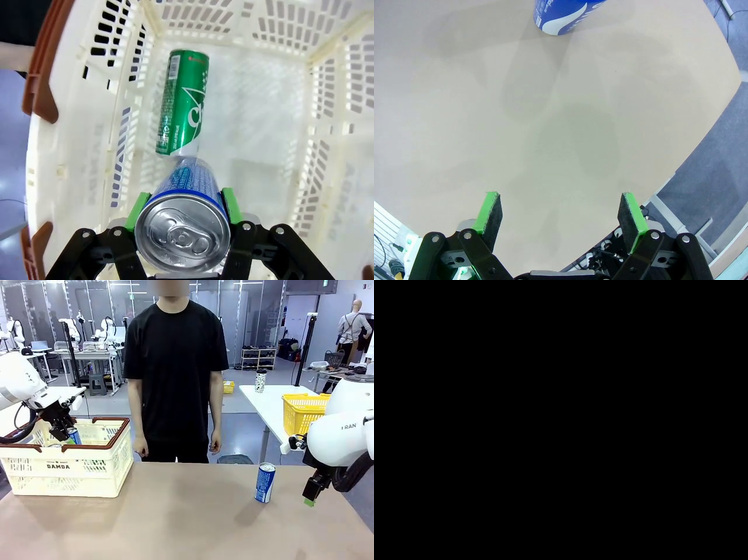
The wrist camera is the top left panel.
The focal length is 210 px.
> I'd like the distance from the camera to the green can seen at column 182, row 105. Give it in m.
0.233 m.
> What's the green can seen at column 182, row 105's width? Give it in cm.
5.0 cm.
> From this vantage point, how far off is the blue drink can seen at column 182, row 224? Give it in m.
0.108 m.
